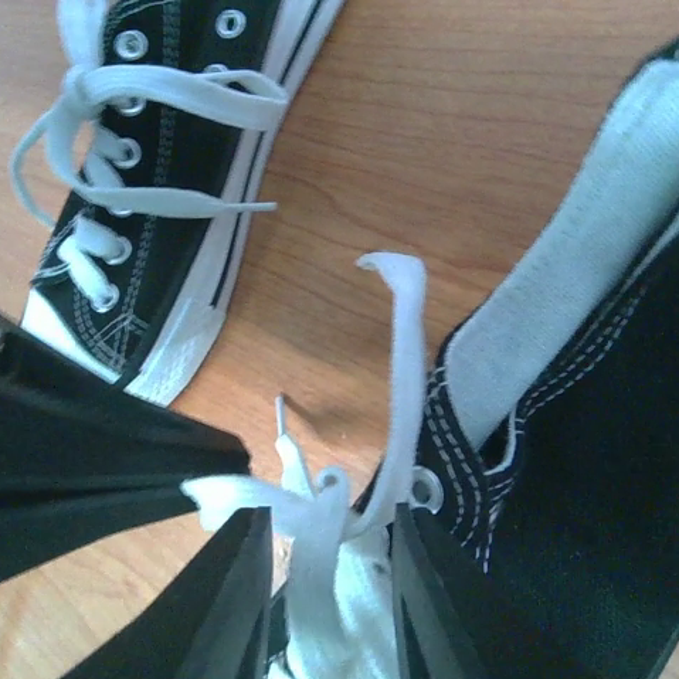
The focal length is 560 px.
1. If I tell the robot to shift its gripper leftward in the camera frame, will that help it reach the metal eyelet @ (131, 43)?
Yes
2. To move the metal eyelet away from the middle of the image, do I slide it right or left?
Left
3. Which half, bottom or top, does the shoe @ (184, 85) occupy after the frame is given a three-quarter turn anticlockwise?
Top
